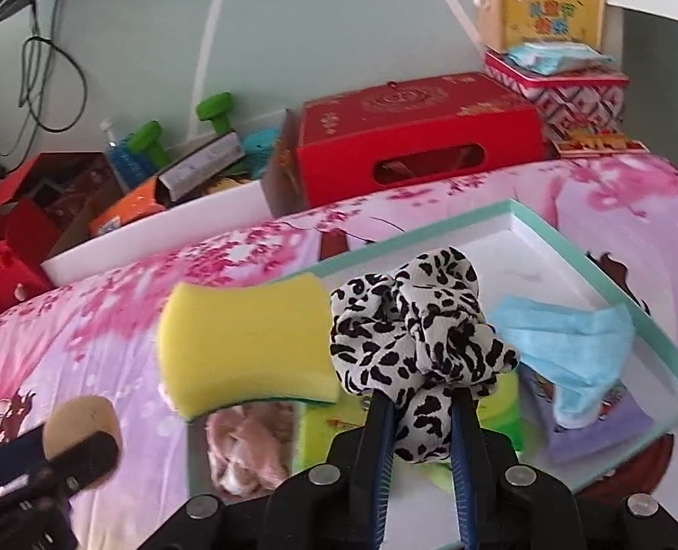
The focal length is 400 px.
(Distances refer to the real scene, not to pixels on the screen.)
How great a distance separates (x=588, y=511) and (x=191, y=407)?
0.175 m

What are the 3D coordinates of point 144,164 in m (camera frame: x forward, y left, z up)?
(0.705, 0.388, 0.215)

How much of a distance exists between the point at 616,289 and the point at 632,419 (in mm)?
93

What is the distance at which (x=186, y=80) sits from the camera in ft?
2.171

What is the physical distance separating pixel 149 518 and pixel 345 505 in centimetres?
23.1

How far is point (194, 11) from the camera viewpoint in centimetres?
58.0

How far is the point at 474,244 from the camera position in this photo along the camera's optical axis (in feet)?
1.089

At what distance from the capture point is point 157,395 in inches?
11.94

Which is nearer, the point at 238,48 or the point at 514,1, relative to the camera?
the point at 514,1

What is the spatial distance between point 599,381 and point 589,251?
0.182 meters

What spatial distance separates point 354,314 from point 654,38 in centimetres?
96.5

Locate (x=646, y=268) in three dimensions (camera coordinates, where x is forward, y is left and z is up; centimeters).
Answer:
(25.2, -24.2, 0.8)

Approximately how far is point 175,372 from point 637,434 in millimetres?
241

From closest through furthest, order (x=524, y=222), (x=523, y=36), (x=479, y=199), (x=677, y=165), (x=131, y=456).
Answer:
1. (x=131, y=456)
2. (x=524, y=222)
3. (x=479, y=199)
4. (x=523, y=36)
5. (x=677, y=165)

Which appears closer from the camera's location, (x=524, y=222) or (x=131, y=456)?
(x=131, y=456)

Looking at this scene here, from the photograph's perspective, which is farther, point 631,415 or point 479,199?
point 479,199

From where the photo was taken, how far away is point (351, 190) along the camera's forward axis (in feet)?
1.690

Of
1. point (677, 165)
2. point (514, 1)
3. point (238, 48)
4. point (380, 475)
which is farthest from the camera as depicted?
point (677, 165)

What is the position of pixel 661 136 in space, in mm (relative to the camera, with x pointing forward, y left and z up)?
(715, -775, 365)

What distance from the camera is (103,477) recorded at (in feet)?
0.489

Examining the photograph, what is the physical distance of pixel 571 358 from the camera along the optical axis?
6.14 inches

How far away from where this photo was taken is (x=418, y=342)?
0.114 metres

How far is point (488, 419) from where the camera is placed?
0.601 ft
